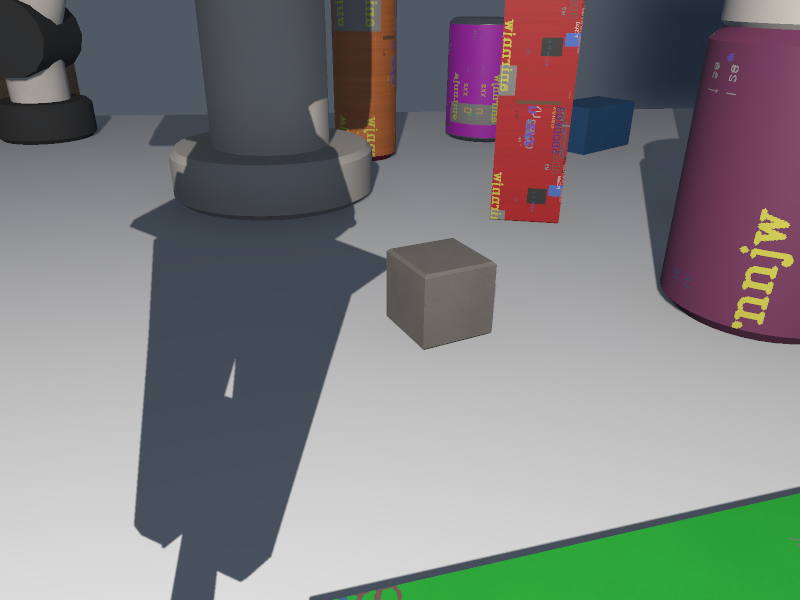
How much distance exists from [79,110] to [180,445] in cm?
51.7

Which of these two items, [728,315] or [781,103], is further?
[728,315]

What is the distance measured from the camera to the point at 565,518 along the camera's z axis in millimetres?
178

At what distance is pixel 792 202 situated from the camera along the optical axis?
0.241 meters

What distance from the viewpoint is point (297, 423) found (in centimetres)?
21.6

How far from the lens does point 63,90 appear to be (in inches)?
24.04

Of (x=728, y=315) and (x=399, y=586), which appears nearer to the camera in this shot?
(x=399, y=586)

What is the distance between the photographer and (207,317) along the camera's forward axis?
11.24 inches

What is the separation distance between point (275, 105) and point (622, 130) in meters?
0.356

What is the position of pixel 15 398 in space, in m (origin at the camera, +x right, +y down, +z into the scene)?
(-0.136, 0.035, 0.228)

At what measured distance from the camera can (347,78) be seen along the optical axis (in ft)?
1.710

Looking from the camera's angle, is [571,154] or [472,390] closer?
[472,390]

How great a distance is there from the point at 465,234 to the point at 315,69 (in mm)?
144

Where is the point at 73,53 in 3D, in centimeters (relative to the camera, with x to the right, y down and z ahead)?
(-31.4, -23.7, 62.1)

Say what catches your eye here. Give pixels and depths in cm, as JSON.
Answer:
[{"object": "cube", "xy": [440, 292], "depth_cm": 25.2}, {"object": "block", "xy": [599, 124], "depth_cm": 58.1}]

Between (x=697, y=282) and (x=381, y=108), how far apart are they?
330 mm

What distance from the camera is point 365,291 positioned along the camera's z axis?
312 millimetres

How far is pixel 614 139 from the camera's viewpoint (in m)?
0.605
